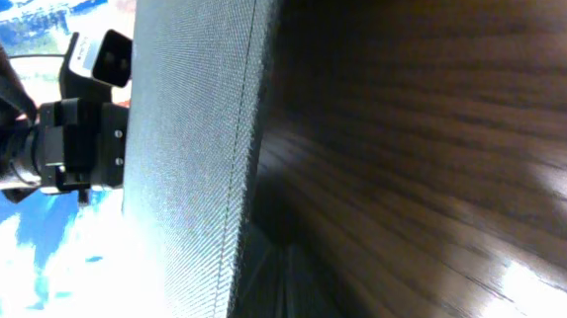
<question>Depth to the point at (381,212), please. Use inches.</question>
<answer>Around 4.2 in.</answer>
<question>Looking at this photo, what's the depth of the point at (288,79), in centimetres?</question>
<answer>Close to 13.5 cm.</answer>
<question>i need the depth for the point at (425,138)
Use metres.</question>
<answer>Looks like 0.084 m.</answer>
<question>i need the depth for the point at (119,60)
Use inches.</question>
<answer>Somewhere near 10.3 in.</answer>
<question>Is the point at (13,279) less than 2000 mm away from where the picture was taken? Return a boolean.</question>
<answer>True</answer>
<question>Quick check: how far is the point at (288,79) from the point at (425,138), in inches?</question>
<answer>About 2.7 in, straight-line.</answer>
